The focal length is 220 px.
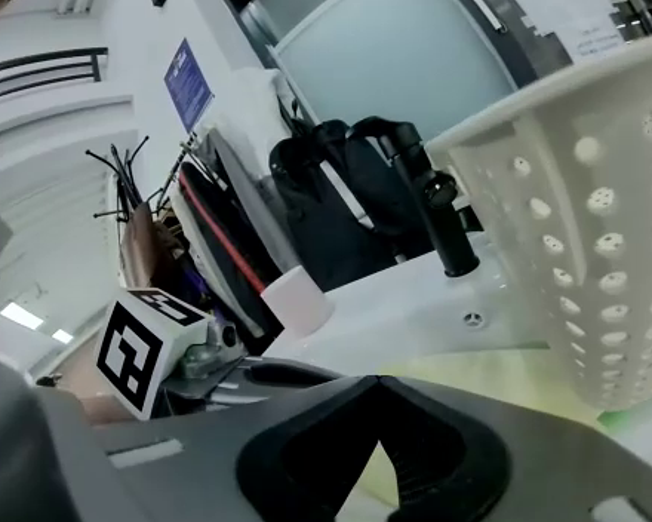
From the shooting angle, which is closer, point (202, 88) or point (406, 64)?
point (406, 64)

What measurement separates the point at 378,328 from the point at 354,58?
1.192 m

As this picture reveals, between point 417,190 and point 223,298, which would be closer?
point 417,190

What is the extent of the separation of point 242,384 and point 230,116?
88.9cm

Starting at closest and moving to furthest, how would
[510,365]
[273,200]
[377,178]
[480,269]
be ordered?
[510,365] → [480,269] → [377,178] → [273,200]

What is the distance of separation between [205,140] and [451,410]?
0.966 metres

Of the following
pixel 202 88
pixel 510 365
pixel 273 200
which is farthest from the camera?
pixel 202 88

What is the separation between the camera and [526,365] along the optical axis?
0.468ft

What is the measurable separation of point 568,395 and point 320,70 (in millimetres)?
1392

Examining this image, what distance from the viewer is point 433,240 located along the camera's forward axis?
23.6 cm

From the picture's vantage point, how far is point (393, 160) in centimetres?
22.1

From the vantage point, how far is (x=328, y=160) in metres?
0.607

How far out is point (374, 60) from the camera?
815 millimetres

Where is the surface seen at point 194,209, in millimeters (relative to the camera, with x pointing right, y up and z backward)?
(-458, 173, -750)

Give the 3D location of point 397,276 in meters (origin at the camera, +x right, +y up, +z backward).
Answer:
(0.108, -0.024, -0.328)

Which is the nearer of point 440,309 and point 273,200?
point 440,309

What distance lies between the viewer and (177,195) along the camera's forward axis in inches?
30.90

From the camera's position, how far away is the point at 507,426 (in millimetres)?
41

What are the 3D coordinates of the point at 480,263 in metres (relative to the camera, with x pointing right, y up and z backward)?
(0.178, -0.002, -0.220)

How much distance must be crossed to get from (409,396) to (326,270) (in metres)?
0.450

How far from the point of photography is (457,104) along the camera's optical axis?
737 millimetres

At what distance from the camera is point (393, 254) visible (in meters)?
0.522

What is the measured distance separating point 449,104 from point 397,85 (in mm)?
251
